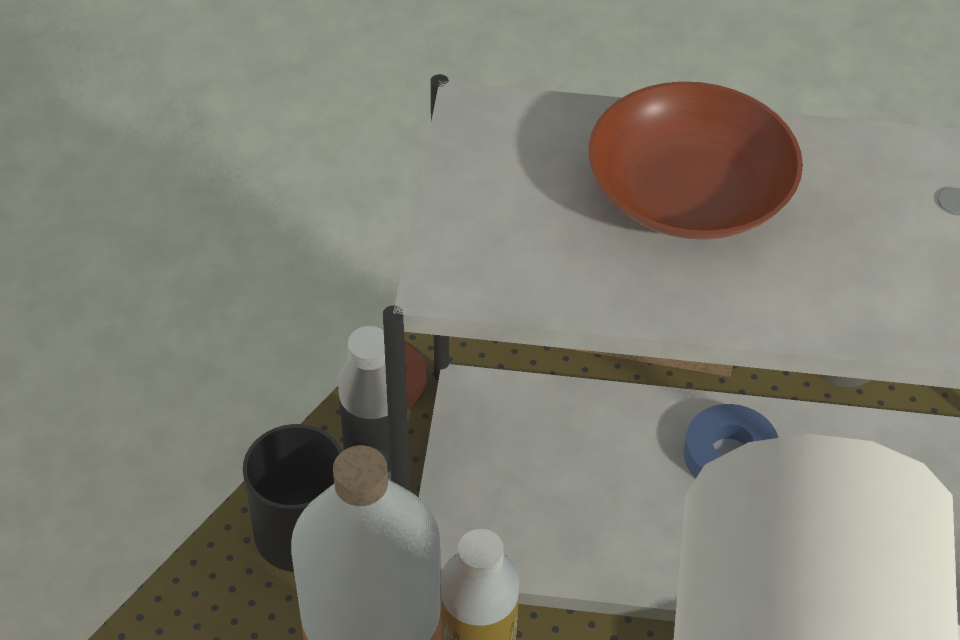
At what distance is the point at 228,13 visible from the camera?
2.59 metres

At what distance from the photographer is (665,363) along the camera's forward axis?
1.35m

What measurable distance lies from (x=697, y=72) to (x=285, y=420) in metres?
0.88

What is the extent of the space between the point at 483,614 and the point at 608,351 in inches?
9.10

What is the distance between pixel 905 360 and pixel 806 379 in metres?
0.40

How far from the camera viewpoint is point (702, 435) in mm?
1270

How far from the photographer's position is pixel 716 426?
1276 millimetres

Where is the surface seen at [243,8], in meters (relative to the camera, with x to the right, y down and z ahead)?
(-0.371, -0.489, 2.597)

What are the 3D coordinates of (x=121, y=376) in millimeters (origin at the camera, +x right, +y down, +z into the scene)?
(-464, 73, 2139)

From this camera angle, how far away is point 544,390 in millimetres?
1319

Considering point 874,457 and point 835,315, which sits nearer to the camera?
point 874,457

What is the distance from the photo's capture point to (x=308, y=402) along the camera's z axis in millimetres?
2117

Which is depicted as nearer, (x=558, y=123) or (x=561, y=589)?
(x=558, y=123)

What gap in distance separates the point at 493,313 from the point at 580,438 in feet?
1.12

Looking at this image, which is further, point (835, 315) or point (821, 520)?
point (835, 315)

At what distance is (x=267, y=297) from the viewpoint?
222.6cm

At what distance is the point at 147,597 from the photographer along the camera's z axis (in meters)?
1.22
